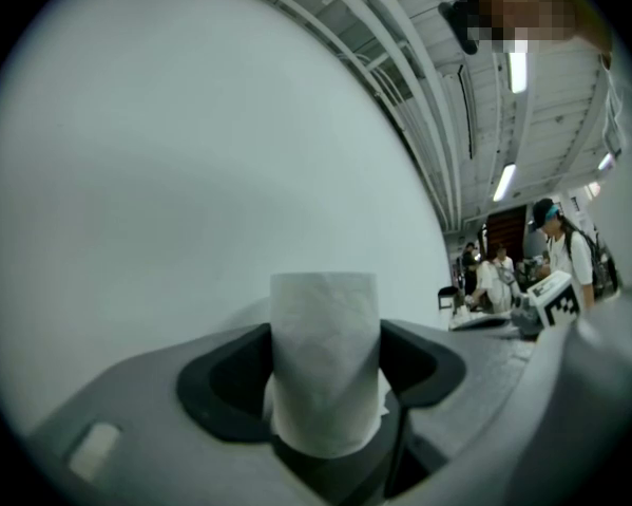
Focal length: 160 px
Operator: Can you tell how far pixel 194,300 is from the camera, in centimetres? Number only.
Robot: 10.5
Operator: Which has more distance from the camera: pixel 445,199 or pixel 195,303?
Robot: pixel 445,199
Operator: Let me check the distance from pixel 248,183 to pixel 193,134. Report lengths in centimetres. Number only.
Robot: 7.8
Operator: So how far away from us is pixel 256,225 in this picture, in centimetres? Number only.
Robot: 15.4
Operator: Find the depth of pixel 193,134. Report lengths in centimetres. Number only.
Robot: 11.2
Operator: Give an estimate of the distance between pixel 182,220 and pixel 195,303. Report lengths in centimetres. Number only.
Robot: 6.7
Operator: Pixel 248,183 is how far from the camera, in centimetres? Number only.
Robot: 15.2
